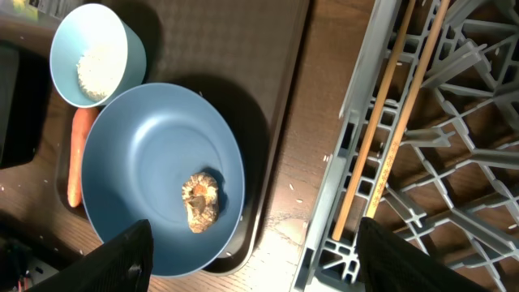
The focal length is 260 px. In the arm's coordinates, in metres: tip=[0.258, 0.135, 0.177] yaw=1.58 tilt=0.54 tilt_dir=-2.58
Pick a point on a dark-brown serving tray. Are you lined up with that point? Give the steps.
Dark-brown serving tray: at (222, 43)
Going straight down, the gripper lands at: (311, 182)
Error right in the picture ≈ -0.100 m
Error up in the picture ≈ 0.155 m
Picture right, in the arm's axes = (cos(yaw), sin(yaw)) = (cos(1.58), sin(1.58)) = (-0.009, 1.000)
Picture up, in the arm's axes = (-sin(yaw), cos(yaw)) = (-1.000, -0.009)
Move = error right × picture right + error up × picture up = -0.100 × (-0.009, 1.000) + 0.155 × (-1.000, -0.009) = (-0.154, -0.101) m
Goal = tip + move = (0.258, 0.135) + (-0.154, -0.101) = (0.104, 0.034) m
Distance to move = √((-0.154)² + (-0.101)²) = 0.184 m
Lined up (within 0.02 m)? 0.184 ≥ 0.02, so no
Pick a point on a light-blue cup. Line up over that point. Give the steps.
Light-blue cup: at (92, 27)
Going straight down, the gripper lands at: (311, 182)
Error right in the picture ≈ -0.263 m
Error up in the picture ≈ 0.182 m
Picture right, in the arm's axes = (cos(yaw), sin(yaw)) = (cos(1.58), sin(1.58)) = (-0.009, 1.000)
Picture up, in the arm's axes = (-sin(yaw), cos(yaw)) = (-1.000, -0.009)
Move = error right × picture right + error up × picture up = -0.263 × (-0.009, 1.000) + 0.182 × (-1.000, -0.009) = (-0.180, -0.265) m
Goal = tip + move = (0.258, 0.135) + (-0.180, -0.265) = (0.078, -0.130) m
Distance to move = √((-0.180)² + (-0.265)²) = 0.320 m
Lined up already (within 0.02 m)? 0.320 ≥ 0.02, so no
